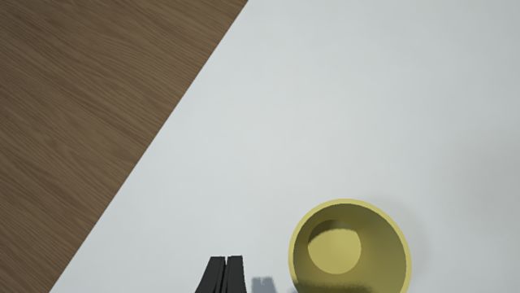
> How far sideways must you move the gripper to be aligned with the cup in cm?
8.9 cm right.
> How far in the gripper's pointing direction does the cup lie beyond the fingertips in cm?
Approximately 8.9 cm.
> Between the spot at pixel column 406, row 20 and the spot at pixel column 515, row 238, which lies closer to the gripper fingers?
The spot at pixel column 515, row 238.
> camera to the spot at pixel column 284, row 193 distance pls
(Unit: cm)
Approximately 27.9 cm.
